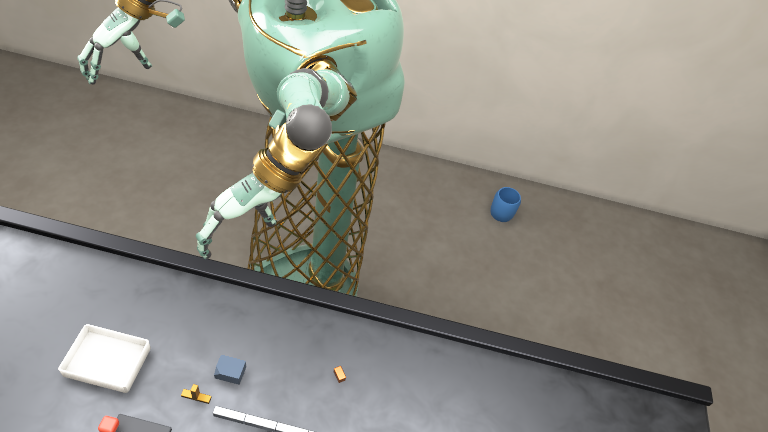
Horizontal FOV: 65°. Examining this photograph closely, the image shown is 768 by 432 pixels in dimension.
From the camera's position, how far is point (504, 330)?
2309mm

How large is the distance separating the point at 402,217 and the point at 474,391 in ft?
4.639

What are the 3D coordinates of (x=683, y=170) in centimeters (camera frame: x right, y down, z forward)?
(129.7, -19.7, 262.0)

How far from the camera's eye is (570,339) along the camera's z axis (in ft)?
7.627

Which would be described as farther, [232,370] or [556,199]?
[556,199]

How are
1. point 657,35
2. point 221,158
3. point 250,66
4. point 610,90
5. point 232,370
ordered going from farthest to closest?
point 221,158 → point 610,90 → point 657,35 → point 250,66 → point 232,370

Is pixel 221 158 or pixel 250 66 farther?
pixel 221 158

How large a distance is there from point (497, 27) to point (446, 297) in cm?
105.4

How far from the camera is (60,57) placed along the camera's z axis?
2.876 metres

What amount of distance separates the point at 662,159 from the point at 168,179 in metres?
2.108

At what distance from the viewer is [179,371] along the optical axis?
46.08 inches

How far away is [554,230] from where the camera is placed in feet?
8.754

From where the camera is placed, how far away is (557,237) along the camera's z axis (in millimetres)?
2645

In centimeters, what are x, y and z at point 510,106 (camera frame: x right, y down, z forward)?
(53.5, -46.3, 255.6)

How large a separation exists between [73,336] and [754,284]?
264.9 cm

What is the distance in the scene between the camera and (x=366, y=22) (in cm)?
120.7

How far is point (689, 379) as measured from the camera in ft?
7.499

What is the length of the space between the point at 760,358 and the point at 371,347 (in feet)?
6.273

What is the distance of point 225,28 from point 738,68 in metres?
2.016

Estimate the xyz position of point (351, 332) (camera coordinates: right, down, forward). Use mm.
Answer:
(-68, 246, 1275)

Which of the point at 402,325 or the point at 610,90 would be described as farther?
the point at 610,90

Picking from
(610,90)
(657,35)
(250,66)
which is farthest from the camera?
(610,90)

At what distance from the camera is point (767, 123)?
7.764 feet
